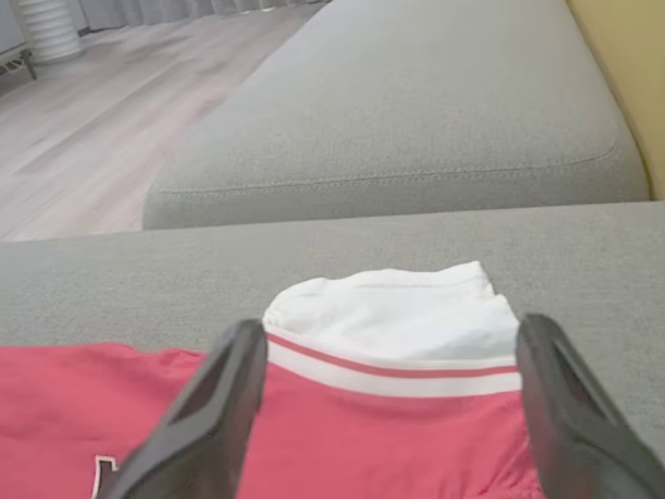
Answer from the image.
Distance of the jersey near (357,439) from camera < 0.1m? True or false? false
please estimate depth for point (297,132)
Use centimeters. The z-distance from the camera to point (297,132) is 72.3cm.
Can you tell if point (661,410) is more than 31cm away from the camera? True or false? false
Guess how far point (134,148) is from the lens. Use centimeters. The depth of point (134,148) is 195.7cm.
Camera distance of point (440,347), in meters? Looking through the camera, point (440,347) is about 0.283m away.
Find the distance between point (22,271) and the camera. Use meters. In this image, the depth of point (22,271) is roughly 0.506m.
